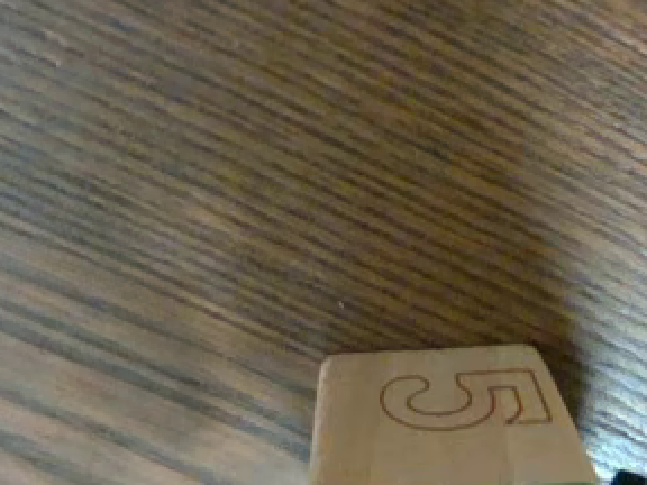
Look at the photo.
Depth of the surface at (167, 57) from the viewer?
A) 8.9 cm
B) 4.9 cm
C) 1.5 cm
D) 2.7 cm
A)
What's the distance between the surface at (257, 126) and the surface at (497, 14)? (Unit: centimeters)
3.2 cm
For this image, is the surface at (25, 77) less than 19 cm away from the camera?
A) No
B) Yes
B)
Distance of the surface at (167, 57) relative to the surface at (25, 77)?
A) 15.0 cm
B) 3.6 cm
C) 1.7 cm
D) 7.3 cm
C)
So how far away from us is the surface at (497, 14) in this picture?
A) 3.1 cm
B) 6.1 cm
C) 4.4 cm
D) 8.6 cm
D)
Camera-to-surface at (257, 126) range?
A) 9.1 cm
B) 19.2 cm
A)
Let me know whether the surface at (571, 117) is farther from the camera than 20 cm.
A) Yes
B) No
B)
